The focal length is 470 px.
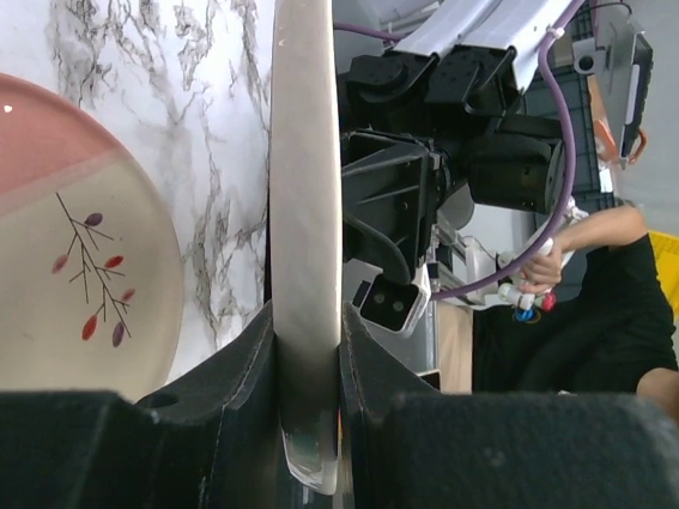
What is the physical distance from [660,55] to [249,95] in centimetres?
256.9

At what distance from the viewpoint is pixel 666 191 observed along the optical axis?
7.421 feet

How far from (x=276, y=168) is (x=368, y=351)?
0.145 ft

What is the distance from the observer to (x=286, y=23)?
10.8cm

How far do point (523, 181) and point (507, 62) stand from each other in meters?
0.126

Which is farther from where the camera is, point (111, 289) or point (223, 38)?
point (223, 38)

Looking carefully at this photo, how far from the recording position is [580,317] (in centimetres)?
113.3

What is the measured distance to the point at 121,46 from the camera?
0.304 meters

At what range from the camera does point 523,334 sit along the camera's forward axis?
1.174 meters

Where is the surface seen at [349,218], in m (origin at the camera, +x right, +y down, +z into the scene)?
(0.006, -0.021, 0.280)

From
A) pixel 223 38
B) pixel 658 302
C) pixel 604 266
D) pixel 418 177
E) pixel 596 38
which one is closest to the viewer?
pixel 418 177

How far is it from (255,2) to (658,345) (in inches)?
42.99

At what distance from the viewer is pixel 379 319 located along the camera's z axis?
0.379 metres

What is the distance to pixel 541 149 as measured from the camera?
0.339 metres

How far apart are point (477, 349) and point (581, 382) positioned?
245mm

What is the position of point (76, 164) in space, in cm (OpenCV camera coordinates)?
(-14.7, -5.0, 25.8)

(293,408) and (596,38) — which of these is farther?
(596,38)

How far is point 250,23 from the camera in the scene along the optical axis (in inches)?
17.44

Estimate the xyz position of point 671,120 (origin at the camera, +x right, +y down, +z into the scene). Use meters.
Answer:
(1.585, -0.641, 2.241)

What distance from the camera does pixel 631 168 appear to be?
2.296 meters

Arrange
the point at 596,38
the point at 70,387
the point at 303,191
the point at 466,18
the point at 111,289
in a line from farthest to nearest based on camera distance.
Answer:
the point at 596,38 > the point at 466,18 > the point at 111,289 > the point at 70,387 > the point at 303,191

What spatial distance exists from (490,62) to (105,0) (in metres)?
0.298

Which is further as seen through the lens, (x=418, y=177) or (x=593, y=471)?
(x=418, y=177)
